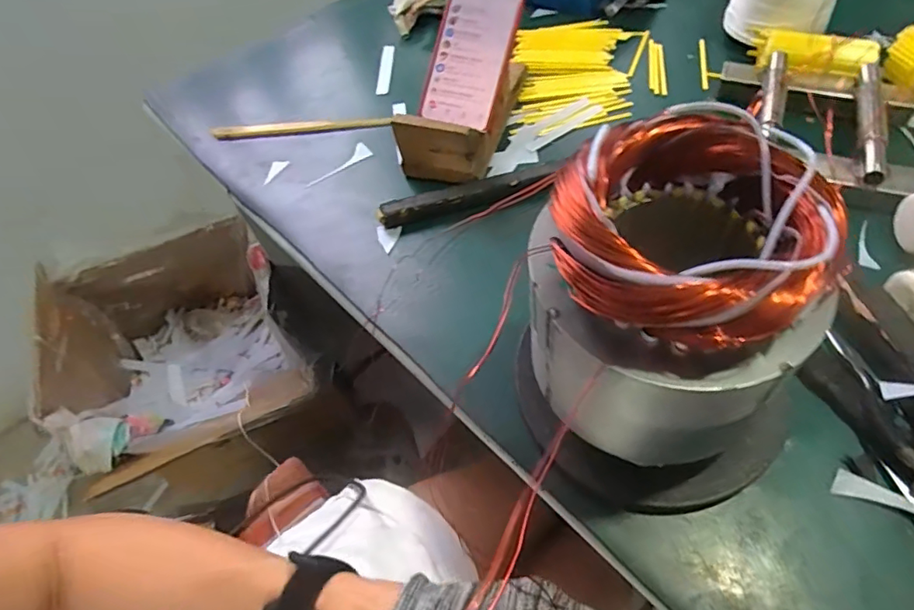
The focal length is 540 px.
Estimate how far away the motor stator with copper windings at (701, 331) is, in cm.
31.3
